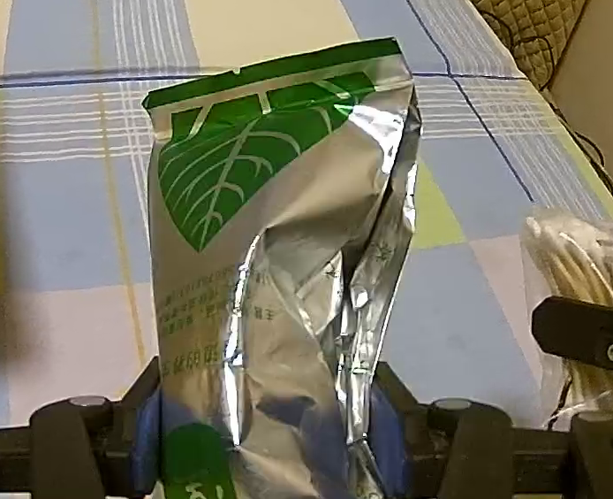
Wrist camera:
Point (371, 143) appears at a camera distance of 15 cm.
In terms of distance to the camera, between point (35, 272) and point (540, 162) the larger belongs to point (540, 162).
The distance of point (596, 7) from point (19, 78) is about 99 cm.
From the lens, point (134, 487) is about 10 cm away.
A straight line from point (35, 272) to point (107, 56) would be 20 cm long.
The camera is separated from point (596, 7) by 104 cm.
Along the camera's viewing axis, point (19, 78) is 43 cm out.
